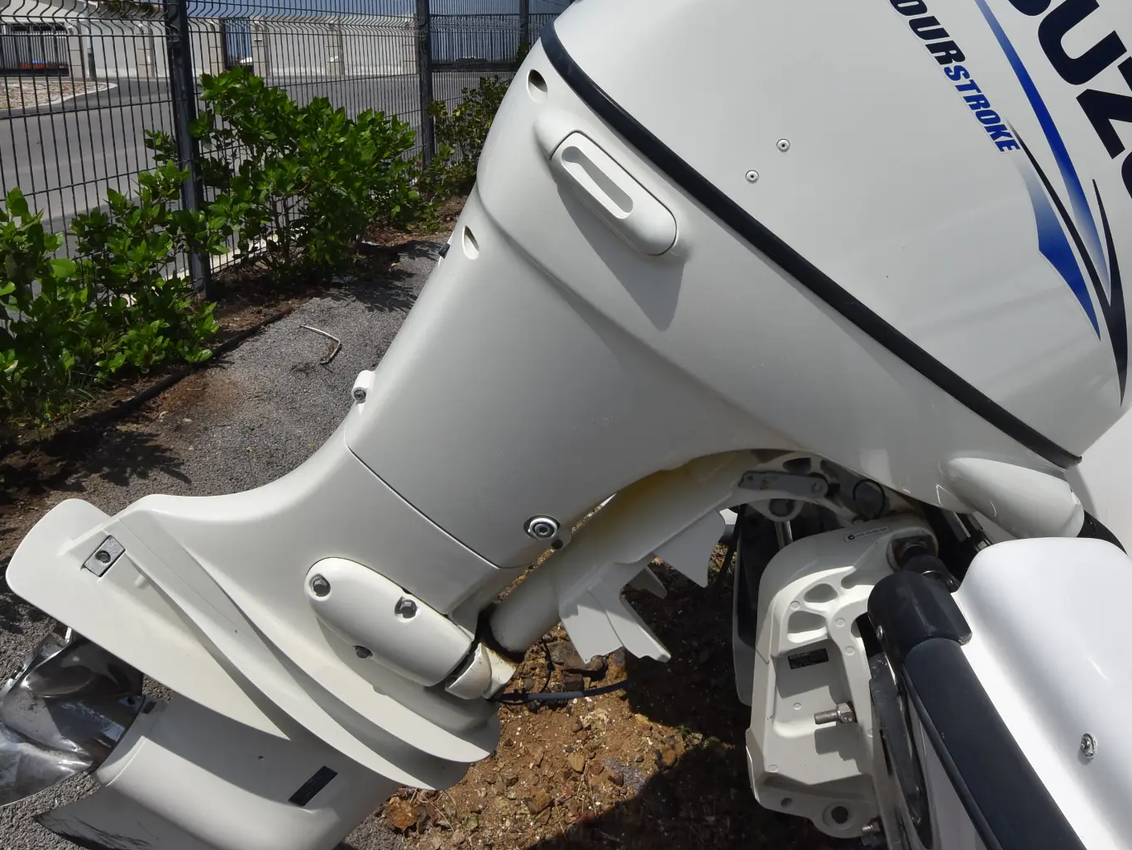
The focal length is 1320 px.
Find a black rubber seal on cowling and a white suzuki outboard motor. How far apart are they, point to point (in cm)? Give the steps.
Black rubber seal on cowling: at (795, 261), depth ≈ 133.6 cm
White suzuki outboard motor: at (721, 302), depth ≈ 134.9 cm
Gap across the image ≈ 8.5 cm
Depth gap = 134.9 - 133.6 = 1.3 cm
Total distance = √(gap across the image² + depth gap²) = √(8.5² + 1.3²) = 8.6 cm
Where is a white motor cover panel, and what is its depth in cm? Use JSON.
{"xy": [962, 72], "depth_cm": 134.3}
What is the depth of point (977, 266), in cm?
135.4
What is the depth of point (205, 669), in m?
1.542
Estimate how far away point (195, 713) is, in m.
1.553
